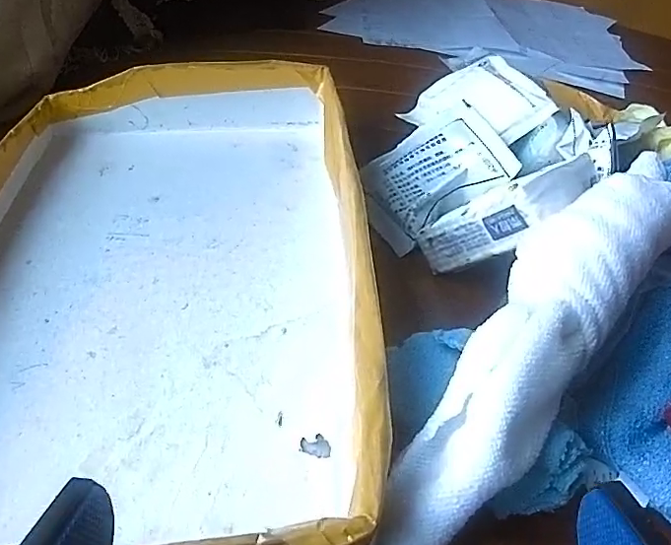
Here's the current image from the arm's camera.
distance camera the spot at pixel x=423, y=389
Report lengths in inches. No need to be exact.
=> About 7 inches
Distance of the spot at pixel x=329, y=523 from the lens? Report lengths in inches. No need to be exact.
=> About 5 inches
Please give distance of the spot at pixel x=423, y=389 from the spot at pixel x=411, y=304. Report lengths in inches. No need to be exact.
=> About 3 inches
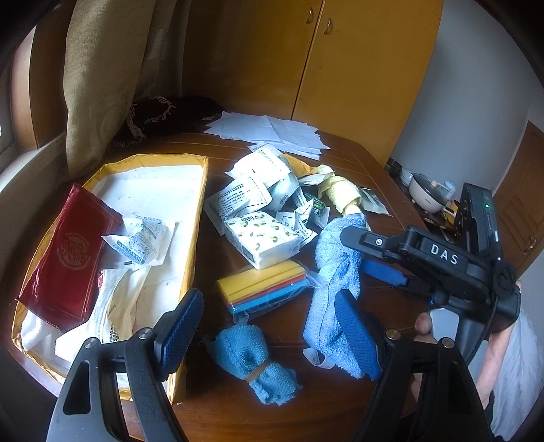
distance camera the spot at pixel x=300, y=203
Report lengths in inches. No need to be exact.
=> About 11 inches
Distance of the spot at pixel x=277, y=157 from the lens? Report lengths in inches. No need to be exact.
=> About 11 inches
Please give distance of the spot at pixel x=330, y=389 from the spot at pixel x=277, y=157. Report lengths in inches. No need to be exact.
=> About 11 inches
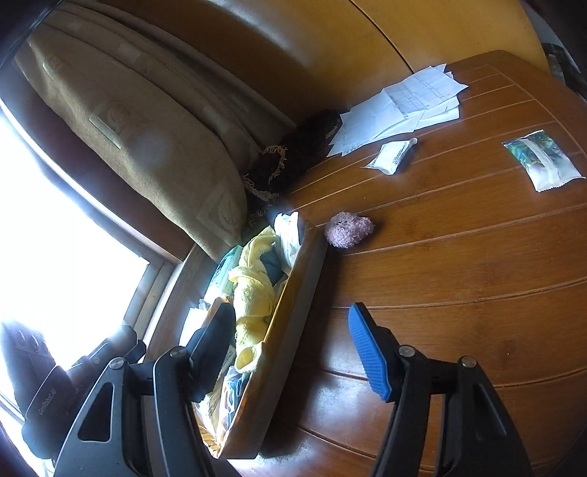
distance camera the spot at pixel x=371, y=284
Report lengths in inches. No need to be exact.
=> About 8 inches
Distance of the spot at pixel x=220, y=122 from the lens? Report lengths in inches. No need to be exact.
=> About 18 inches
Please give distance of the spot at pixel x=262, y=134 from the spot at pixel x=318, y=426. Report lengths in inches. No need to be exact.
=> About 28 inches
